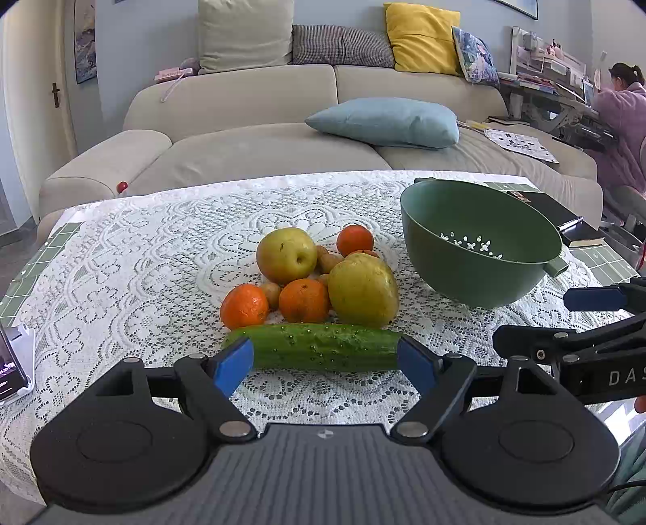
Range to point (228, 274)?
34.5 cm
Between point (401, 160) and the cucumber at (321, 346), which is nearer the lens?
the cucumber at (321, 346)
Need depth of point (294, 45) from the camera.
111.2 cm
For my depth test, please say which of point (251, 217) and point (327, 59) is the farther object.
point (327, 59)
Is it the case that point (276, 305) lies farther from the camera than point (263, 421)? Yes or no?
yes
